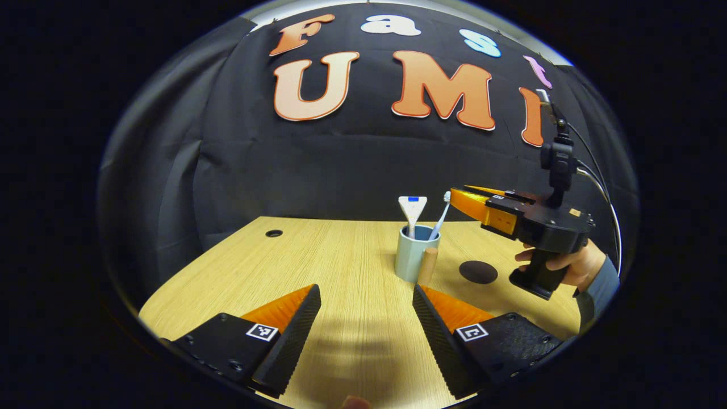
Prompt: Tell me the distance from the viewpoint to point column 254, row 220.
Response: 63.4 cm

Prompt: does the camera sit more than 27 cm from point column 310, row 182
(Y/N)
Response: Y

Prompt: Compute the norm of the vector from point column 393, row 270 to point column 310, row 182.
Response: 43.2 cm

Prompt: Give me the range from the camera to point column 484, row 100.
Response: 42.4 cm

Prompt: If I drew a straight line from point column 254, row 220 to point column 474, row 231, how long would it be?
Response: 83.7 cm

